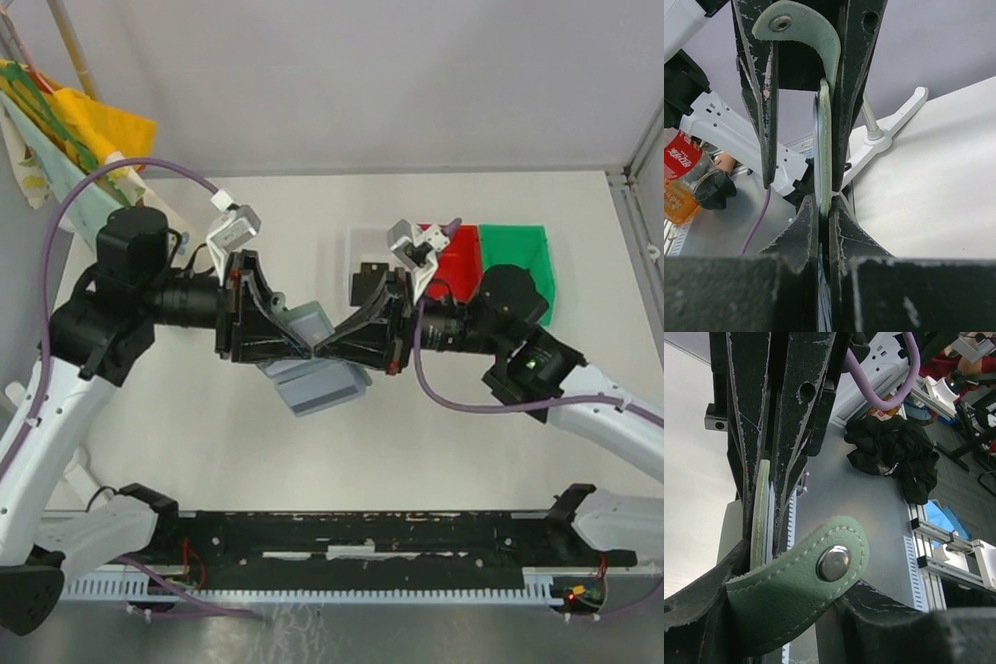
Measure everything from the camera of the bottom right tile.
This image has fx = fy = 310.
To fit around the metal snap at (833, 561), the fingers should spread 1 centimetre.
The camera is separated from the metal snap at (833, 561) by 9 centimetres.
